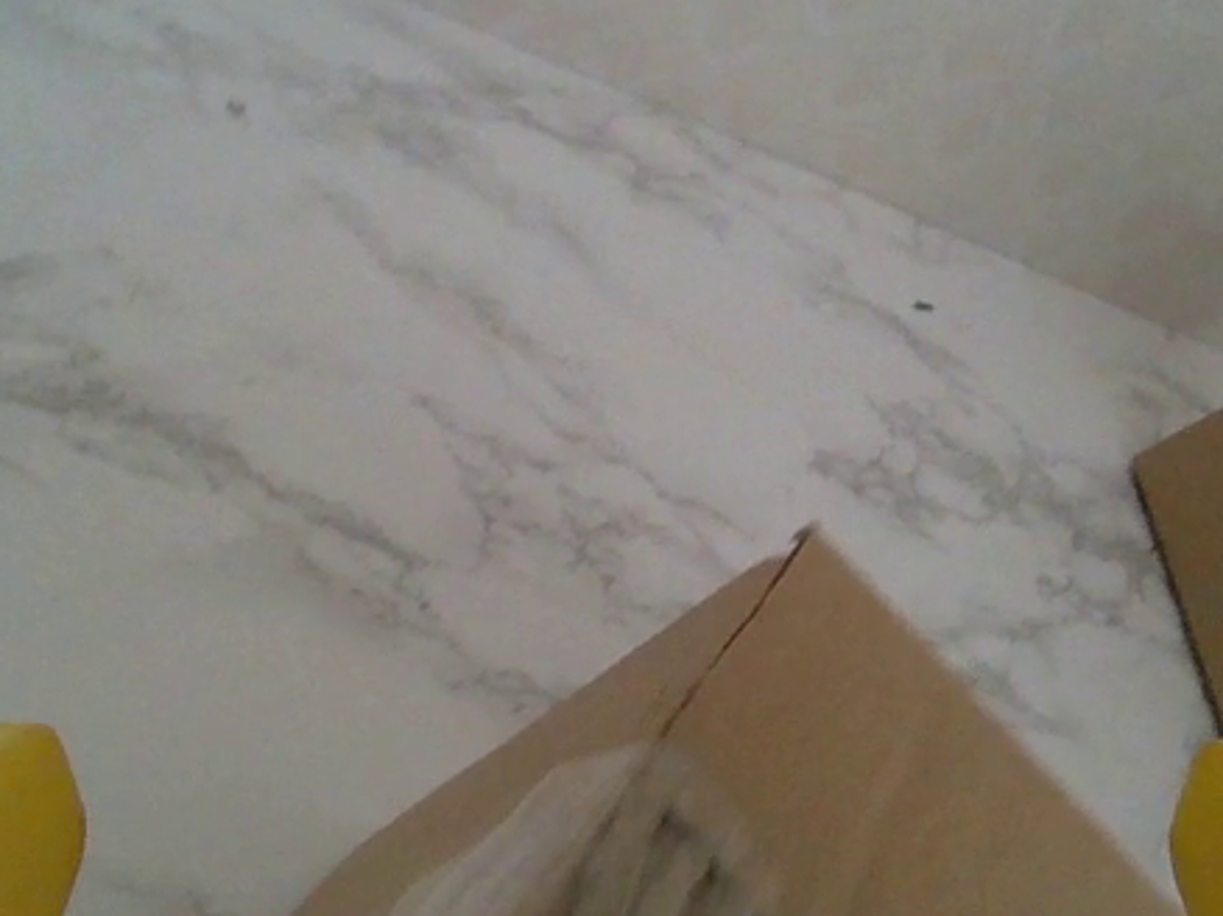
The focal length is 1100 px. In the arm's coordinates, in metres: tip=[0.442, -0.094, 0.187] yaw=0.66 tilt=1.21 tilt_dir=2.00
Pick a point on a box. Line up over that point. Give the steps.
Box: pixel (766, 881)
Going straight down, the gripper lands at: (568, 823)
Error right in the picture ≈ 0.022 m
Error up in the picture ≈ -0.003 m
Picture right, in the arm's axes = (cos(yaw), sin(yaw)) = (cos(0.66), sin(0.66)) = (0.790, 0.613)
Picture up, in the arm's axes = (-sin(yaw), cos(yaw)) = (-0.613, 0.790)
Move = error right × picture right + error up × picture up = 0.022 × (0.790, 0.613) + (-0.003) × (-0.613, 0.790) = (0.019, 0.011) m
Goal = tip + move = (0.442, -0.094) + (0.019, 0.011) = (0.461, -0.083) m
Distance to move = √(0.019² + 0.011²) = 0.022 m
Already lined up (within 0.02 m)? 0.022 ≥ 0.02, so no
